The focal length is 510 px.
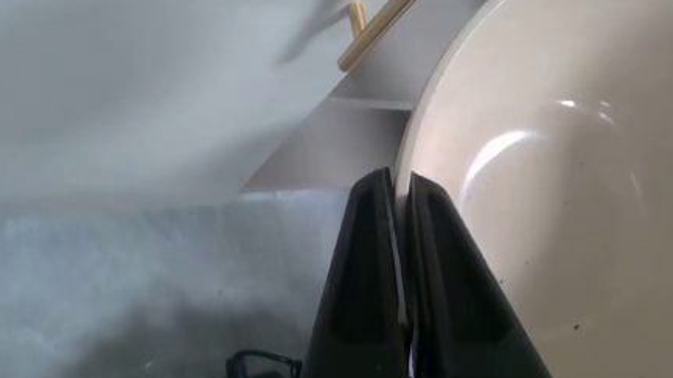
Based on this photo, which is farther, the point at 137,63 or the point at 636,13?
the point at 137,63

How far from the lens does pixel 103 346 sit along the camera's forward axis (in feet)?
2.31

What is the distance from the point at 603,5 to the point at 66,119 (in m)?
0.36

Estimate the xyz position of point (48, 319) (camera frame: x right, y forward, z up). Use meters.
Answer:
(-0.382, 0.681, -0.174)

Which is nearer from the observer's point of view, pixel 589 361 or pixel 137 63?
pixel 589 361

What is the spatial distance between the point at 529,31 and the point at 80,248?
719mm

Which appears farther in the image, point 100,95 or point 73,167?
point 73,167

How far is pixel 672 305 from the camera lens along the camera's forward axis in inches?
6.44

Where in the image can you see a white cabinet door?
(98, 55)

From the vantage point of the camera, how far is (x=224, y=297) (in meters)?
0.80

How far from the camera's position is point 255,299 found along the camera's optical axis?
819 mm

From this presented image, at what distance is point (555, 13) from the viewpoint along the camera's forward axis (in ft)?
0.46

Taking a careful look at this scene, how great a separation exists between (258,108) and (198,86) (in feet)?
0.23

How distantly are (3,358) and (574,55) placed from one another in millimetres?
743

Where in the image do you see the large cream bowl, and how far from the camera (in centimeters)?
[644,209], 17.3 centimeters

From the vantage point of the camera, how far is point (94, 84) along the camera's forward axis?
340 mm

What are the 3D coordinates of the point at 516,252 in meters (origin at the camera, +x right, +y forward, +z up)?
(0.061, 0.169, -0.022)

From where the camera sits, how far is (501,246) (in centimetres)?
16.8

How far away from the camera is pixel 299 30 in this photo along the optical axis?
32.5cm
